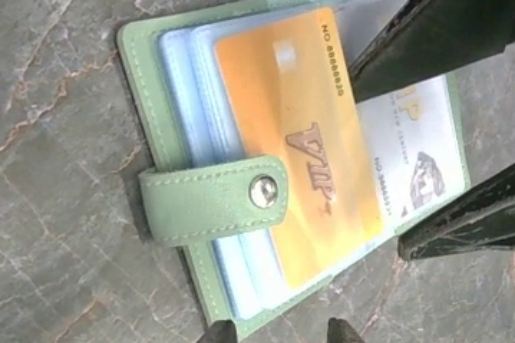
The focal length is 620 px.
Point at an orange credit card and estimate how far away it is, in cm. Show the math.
Position in the image: (280, 60)
Edge pixels: (271, 23), (342, 261)
Apparent size = √((342 − 271)² + (261 − 23)²) = 248 px
Actual size ≈ 8.7 cm
Distance from the camera = focal length × actual size / apparent size = 620 × 8.7 / 248 = 21.8 cm
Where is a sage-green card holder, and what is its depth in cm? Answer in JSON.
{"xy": [213, 201], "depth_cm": 18.0}
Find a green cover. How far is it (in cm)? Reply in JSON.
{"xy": [141, 33], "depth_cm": 18.1}
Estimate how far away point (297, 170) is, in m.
0.212
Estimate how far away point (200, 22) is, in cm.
19.4
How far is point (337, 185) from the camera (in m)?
0.226
